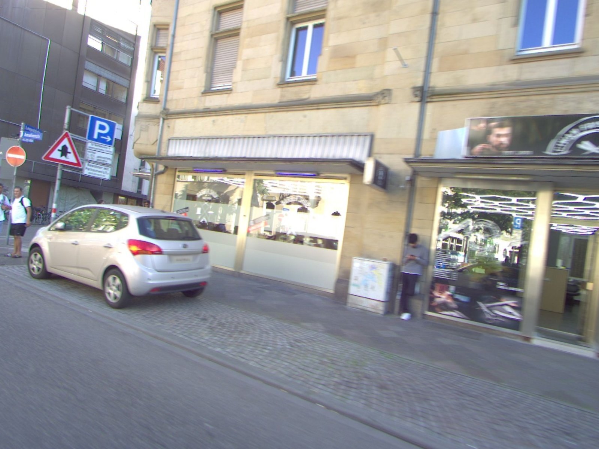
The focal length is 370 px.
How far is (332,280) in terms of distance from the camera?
8600 millimetres

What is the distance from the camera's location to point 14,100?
25460 millimetres

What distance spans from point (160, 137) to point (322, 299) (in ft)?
25.2

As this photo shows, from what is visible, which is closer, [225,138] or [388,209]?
[388,209]

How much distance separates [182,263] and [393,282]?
4.29 meters

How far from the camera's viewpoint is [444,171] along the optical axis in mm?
7005

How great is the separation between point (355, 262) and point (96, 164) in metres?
6.64

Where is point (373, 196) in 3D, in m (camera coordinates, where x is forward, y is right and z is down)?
(8.17, 1.63, -0.59)

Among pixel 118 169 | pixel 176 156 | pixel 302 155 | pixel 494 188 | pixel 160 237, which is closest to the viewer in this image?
pixel 160 237

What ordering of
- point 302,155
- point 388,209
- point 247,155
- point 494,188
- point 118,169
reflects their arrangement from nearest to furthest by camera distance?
point 494,188 < point 388,209 < point 302,155 < point 247,155 < point 118,169

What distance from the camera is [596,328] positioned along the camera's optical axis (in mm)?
6415

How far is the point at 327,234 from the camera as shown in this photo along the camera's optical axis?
8.82 m

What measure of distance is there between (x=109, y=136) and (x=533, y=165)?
9.18m

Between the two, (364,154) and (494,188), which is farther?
(364,154)

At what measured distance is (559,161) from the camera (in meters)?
5.65

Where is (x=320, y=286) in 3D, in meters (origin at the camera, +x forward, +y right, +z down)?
(8.79, 0.50, 1.43)

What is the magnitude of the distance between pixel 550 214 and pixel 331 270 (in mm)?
4459

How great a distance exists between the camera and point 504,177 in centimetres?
649

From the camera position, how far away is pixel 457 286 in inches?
305

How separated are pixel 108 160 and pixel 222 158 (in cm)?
281

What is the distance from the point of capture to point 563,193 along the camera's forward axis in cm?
690

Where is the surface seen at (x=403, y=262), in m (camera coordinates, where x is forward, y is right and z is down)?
(7.66, 2.16, 0.77)

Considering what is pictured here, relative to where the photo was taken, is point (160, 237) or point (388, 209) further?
point (388, 209)
